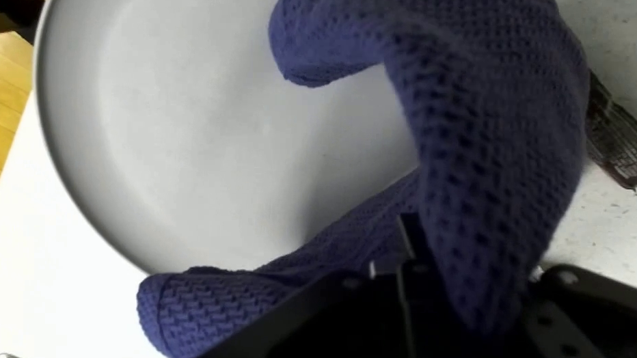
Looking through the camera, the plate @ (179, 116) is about 31.2 centimetres away.
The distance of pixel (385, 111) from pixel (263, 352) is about 22.6 centimetres.
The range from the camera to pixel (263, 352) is 9.3 centimetres.
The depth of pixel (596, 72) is 28.6 centimetres.
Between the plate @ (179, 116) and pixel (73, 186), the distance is 8.4 centimetres.
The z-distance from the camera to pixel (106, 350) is 39.7 centimetres.
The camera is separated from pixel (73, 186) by 32.4 centimetres.
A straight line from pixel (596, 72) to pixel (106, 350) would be 39.9 centimetres long.
